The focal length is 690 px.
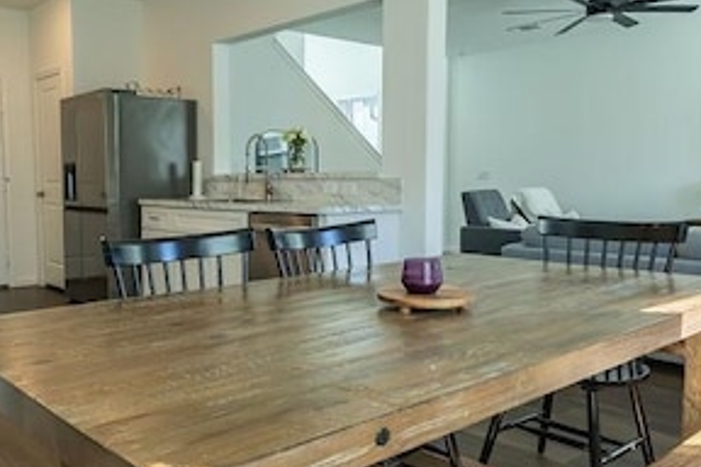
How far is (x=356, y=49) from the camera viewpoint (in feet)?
32.8

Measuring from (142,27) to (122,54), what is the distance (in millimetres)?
330

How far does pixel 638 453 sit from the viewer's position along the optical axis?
9.49ft

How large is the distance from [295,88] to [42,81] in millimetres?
2513

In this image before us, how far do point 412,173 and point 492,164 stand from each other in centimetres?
539

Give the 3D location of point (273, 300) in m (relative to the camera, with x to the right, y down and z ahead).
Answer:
(-0.22, 0.19, 1.91)

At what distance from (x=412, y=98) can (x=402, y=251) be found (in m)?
0.91

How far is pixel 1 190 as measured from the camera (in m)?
6.49

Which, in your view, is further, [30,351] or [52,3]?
[52,3]

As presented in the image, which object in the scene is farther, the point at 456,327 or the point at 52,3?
the point at 52,3

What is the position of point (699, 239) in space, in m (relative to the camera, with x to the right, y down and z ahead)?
(1.79, 0.03, 3.96)

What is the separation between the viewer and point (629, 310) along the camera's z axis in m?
1.84

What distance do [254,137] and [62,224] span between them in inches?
78.9

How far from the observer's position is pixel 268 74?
6.87 m

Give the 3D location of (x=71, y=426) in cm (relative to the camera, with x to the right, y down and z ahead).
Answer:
(-39, 27, 91)

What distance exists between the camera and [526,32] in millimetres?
8183

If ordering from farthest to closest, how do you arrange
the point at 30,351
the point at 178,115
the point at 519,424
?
the point at 178,115, the point at 519,424, the point at 30,351

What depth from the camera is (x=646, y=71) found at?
8030mm

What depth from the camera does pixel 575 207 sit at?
8563mm

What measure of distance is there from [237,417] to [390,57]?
3.52 metres

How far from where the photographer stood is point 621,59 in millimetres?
8173

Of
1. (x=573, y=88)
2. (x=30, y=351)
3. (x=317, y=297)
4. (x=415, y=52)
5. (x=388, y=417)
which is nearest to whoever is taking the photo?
(x=388, y=417)

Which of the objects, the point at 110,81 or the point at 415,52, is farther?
the point at 110,81
